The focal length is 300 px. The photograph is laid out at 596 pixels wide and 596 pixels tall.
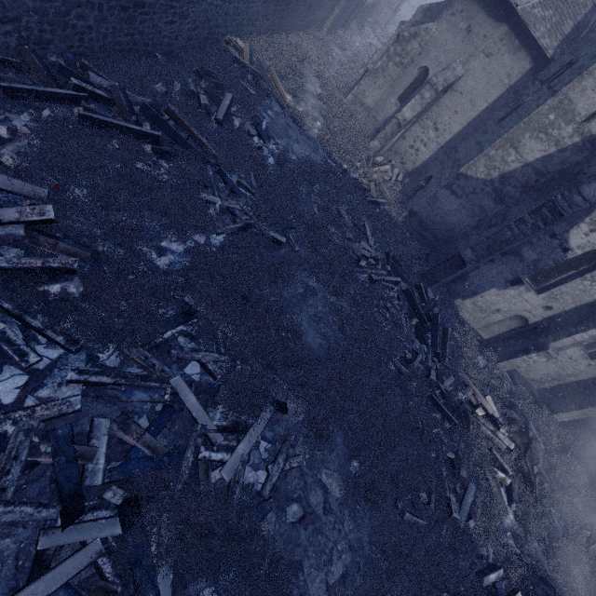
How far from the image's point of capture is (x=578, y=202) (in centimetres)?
876

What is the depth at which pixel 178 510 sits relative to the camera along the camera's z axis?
163 inches

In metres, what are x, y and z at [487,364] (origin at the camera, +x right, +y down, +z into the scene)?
(8.00, 2.81, 12.59)

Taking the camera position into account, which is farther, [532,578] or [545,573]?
[545,573]

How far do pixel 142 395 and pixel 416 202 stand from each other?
42.6 ft

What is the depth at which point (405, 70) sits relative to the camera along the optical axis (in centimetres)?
1527

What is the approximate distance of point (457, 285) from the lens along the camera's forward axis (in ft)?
41.3

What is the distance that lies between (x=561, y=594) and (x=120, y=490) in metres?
11.6

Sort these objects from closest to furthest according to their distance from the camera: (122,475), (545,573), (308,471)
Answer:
(122,475) → (308,471) → (545,573)

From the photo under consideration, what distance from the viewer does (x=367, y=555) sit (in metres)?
5.73

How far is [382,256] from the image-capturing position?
33.5 feet

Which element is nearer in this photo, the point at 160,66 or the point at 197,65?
the point at 160,66

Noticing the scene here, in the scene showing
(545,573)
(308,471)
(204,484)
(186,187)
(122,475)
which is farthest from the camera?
(545,573)

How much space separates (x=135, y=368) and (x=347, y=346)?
16.1 ft

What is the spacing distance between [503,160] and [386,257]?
5868 millimetres

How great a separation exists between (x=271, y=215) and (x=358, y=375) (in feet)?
15.7

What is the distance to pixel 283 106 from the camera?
1219 cm

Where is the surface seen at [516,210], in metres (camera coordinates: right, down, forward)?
(8.37, -3.34, 11.42)

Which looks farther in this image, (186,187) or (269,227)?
(269,227)

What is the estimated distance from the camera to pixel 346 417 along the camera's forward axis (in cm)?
666

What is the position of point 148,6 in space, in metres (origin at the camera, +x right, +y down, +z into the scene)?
(-3.70, -7.23, 7.38)

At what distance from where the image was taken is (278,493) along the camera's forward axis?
532 centimetres

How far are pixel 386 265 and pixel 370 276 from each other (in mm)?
978
